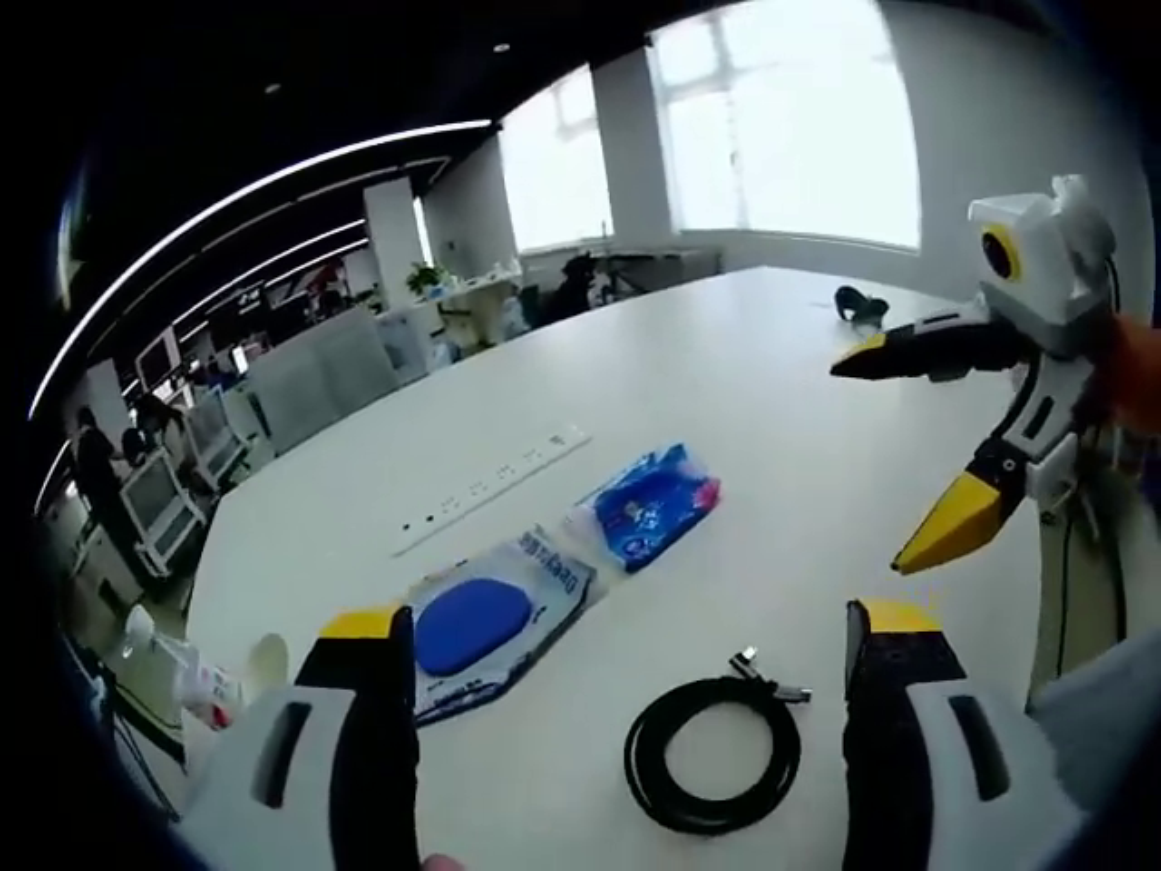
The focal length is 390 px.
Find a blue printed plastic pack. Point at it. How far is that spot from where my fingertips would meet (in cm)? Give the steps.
Where the fingertips would meet: at (610, 596), depth ≈ 12.4 cm
Blue printed plastic pack: at (666, 490), depth ≈ 38.0 cm
Forward = object depth − fingertip depth = 38.0 − 12.4 = 25.6 cm
Right of the fingertips ≈ 5.1 cm
Down from the fingertips ≈ -0.8 cm
Total distance = √(forward² + right² + down²) = √(25.6² + 5.1² + (-0.8)²) = 26.1 cm
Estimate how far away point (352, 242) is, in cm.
411.4
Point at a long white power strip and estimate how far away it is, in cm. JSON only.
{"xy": [554, 445], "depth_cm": 51.1}
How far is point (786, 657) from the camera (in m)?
0.226
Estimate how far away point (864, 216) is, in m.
1.514
